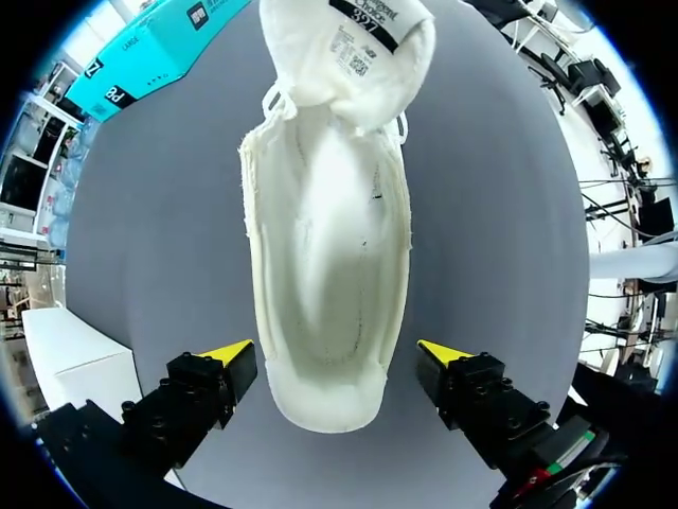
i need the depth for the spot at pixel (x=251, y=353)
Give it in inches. 3.9 inches
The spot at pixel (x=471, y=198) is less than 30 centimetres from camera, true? Yes
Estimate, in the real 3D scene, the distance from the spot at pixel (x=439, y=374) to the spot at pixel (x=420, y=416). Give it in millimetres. 156 millimetres
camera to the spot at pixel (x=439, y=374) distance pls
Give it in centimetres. 7.6 centimetres
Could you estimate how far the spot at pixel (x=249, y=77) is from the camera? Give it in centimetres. 19.8 centimetres
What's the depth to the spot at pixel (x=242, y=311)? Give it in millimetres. 182 millimetres
